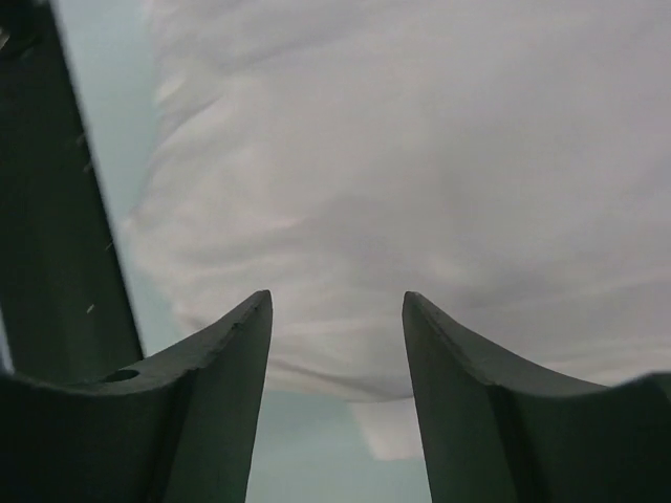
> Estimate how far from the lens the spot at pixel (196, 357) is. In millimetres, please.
87 mm from the camera.
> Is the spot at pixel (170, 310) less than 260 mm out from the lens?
No.
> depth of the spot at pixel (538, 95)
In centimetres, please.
Estimated at 32 cm.
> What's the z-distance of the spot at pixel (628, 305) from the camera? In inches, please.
About 12 in from the camera.
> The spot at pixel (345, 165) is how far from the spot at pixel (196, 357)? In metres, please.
Approximately 0.27 m.
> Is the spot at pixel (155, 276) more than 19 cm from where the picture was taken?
Yes.
